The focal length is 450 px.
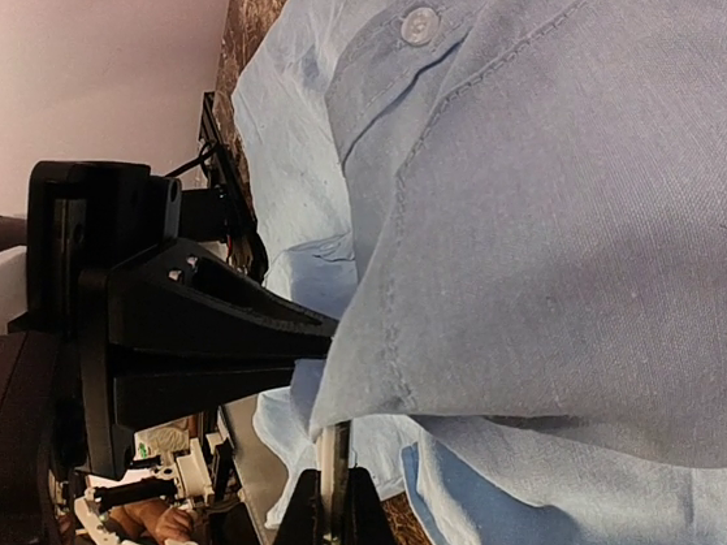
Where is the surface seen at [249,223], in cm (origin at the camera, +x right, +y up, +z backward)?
(-11.8, 5.1, -44.9)

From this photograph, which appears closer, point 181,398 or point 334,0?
point 181,398

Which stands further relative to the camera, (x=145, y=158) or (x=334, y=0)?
(x=145, y=158)

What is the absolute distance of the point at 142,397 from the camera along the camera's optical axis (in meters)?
0.111

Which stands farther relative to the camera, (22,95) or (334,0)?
(22,95)

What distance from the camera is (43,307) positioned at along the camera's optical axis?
9.9cm

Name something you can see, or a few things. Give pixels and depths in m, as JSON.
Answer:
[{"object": "brooch", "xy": [328, 450], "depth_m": 0.079}]

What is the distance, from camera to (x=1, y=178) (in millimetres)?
524

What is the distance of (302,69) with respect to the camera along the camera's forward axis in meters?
0.285

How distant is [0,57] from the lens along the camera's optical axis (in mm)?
386

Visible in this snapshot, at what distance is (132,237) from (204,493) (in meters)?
1.013

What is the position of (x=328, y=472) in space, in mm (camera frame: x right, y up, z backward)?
(-6, -38, -78)

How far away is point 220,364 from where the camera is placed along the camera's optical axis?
0.122 meters

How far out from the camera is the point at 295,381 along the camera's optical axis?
0.132m

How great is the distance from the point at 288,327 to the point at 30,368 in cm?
7.8

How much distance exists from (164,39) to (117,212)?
496 millimetres

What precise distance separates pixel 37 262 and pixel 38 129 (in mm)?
588

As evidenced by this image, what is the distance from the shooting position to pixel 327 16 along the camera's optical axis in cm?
24.4
